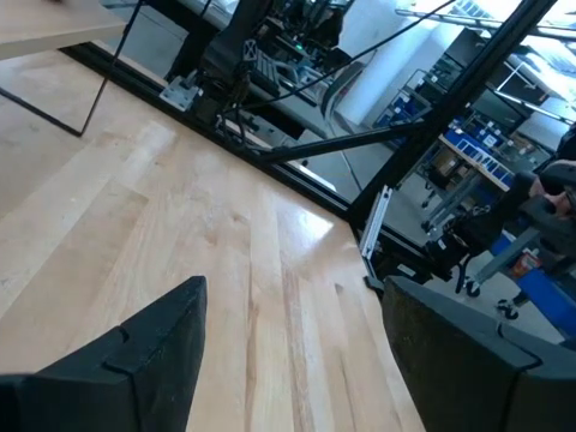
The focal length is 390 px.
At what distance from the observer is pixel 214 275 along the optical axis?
1.351ft

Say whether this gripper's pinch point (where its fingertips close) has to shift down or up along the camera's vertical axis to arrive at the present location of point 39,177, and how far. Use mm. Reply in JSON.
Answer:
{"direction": "up", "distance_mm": 59}

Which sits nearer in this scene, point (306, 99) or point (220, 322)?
point (220, 322)

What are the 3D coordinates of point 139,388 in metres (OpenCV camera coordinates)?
(-0.024, 0.027, 0.059)

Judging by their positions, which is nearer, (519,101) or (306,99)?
(306,99)

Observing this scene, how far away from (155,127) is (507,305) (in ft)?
12.92

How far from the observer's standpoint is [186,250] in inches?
16.37

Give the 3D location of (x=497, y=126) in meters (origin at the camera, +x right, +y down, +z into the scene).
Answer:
(2.361, -1.014, 4.611)

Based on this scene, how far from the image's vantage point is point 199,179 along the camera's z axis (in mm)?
565

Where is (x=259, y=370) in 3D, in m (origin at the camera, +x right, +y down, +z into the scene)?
(-0.026, 0.139, 0.347)

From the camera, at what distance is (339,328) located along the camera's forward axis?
481 millimetres

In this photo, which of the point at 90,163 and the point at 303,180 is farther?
the point at 303,180

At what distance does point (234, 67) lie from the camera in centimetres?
64.7

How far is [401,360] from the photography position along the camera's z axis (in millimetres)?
96

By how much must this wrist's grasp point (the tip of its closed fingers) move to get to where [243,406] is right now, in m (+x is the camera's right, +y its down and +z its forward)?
(-0.037, 0.132, 0.197)

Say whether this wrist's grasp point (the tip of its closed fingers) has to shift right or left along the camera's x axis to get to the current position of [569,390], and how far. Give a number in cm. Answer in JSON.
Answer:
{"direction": "right", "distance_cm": 3.6}

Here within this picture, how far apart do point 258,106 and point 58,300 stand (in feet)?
2.49

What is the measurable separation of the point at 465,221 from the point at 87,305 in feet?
2.48

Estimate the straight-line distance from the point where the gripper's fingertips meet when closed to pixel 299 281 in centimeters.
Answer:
40.7

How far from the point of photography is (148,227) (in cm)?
40.5

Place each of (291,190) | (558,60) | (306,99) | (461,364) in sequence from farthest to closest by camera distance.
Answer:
(558,60) > (306,99) > (291,190) > (461,364)

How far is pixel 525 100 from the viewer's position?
450.5 centimetres

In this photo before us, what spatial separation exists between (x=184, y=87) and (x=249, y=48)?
0.582ft

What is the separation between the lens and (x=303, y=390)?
36.0cm

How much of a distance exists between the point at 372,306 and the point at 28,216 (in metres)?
0.46

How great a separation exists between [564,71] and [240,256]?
16.742 ft

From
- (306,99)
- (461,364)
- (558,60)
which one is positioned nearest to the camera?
(461,364)
